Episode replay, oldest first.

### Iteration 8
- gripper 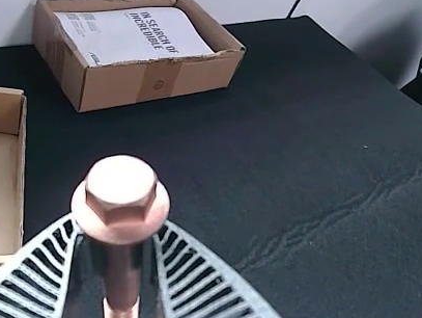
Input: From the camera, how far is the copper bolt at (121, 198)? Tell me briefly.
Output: It's roughly 4.2 inches from the lens.
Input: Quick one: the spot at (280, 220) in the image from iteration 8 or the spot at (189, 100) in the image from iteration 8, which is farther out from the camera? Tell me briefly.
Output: The spot at (189, 100) in the image from iteration 8, I'd say.
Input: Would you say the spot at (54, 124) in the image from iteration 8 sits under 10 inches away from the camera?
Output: No.

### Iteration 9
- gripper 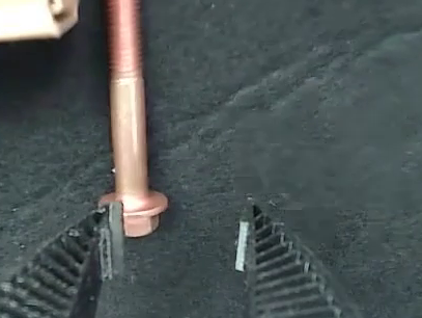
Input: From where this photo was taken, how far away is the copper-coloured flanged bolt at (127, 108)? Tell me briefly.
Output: Close to 5.8 inches.
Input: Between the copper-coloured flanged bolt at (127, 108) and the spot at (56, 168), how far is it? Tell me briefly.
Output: roughly 1.3 inches
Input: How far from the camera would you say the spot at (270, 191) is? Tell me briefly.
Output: I'd say 6.4 inches.

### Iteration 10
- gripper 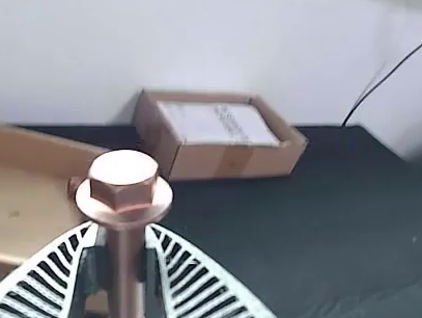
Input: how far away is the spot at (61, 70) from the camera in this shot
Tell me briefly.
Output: It's 24.2 inches away.
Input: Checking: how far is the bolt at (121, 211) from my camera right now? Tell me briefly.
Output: Its depth is about 4.4 inches.
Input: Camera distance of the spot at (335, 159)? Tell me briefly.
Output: It's 32.6 inches away.
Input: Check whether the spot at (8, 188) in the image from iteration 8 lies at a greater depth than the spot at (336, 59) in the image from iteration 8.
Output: No.
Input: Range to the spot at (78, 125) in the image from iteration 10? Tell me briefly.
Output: The spot at (78, 125) in the image from iteration 10 sits about 26.8 inches away.
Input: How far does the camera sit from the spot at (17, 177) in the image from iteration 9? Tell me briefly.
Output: I'd estimate 6.1 inches.
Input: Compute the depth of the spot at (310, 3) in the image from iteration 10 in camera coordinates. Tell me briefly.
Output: That's 29.7 inches.
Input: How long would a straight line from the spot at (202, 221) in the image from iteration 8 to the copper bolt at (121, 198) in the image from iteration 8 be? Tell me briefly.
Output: approx 11.2 inches
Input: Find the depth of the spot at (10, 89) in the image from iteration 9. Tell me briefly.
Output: The spot at (10, 89) in the image from iteration 9 sits about 5.9 inches away.
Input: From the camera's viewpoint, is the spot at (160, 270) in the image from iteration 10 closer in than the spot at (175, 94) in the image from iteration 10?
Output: Yes.
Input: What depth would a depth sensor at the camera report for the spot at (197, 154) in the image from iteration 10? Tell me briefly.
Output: That's 24.5 inches.
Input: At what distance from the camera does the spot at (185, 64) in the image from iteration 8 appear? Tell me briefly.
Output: Roughly 18.9 inches.
